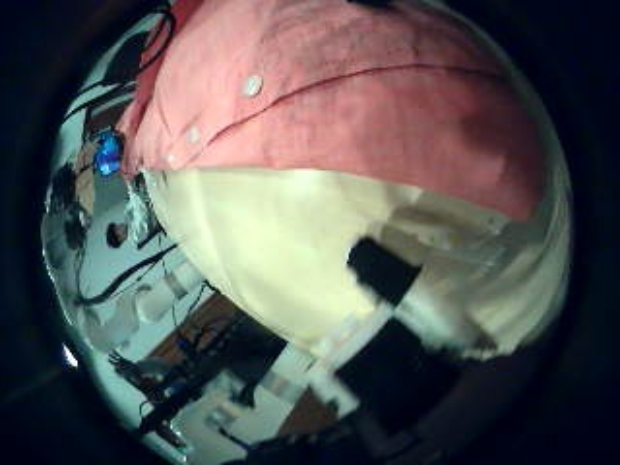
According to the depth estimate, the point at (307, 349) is 25.4 centimetres from the camera.
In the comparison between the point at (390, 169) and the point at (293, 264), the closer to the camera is the point at (390, 169).
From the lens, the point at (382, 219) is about 6.8 centimetres away.
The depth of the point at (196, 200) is 16.7 centimetres.
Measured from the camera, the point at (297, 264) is 11.9 centimetres away.
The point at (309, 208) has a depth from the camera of 8.7 centimetres.
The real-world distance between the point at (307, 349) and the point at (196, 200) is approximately 34.2 centimetres.
